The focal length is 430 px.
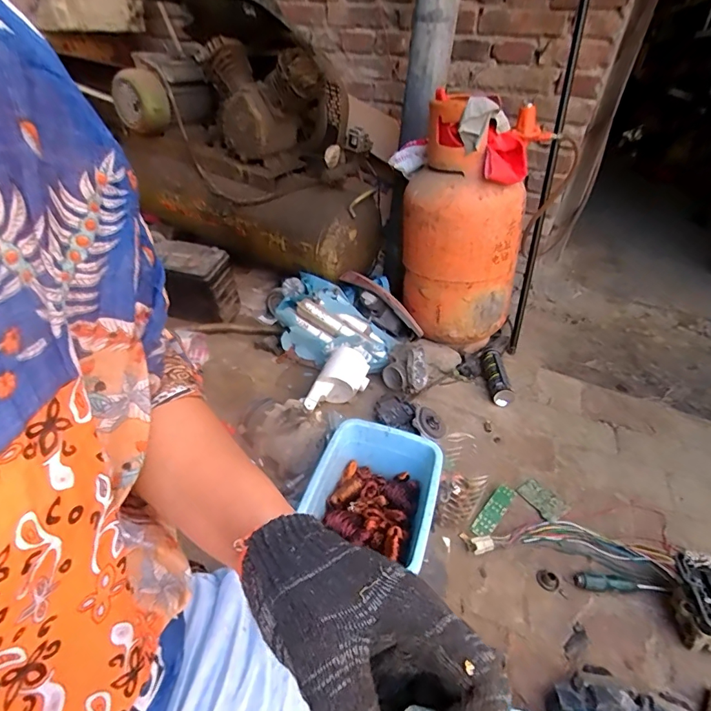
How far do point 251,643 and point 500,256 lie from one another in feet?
3.216

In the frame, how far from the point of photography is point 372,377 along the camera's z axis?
112.5 cm

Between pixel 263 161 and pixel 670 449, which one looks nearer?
pixel 670 449

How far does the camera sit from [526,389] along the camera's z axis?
3.845 feet

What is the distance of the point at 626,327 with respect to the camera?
1.380 m

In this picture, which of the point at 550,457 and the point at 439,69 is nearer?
the point at 550,457

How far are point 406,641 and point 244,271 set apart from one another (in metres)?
1.523

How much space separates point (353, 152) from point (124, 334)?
44.73 inches

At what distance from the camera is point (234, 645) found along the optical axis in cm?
36.5

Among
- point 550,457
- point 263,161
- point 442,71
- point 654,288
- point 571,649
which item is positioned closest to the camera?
point 571,649

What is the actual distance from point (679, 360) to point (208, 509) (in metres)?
1.424

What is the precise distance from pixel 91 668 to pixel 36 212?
23.5 cm

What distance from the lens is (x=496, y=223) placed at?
3.404 ft

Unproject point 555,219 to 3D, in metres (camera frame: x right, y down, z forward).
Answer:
(0.656, -0.445, 1.413)

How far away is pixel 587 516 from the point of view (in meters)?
0.849

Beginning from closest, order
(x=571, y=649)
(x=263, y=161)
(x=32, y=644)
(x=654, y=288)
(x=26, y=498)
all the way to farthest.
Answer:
1. (x=26, y=498)
2. (x=32, y=644)
3. (x=571, y=649)
4. (x=263, y=161)
5. (x=654, y=288)

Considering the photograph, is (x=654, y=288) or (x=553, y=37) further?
(x=654, y=288)

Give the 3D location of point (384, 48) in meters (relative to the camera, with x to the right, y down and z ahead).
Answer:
(0.090, -0.955, 1.342)

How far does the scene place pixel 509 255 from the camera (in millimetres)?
1109

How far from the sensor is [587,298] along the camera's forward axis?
1455mm

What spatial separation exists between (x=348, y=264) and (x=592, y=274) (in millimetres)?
922

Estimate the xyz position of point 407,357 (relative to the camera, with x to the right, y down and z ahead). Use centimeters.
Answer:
(12.6, 0.4, 104.0)

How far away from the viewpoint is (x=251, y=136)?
117.7 cm
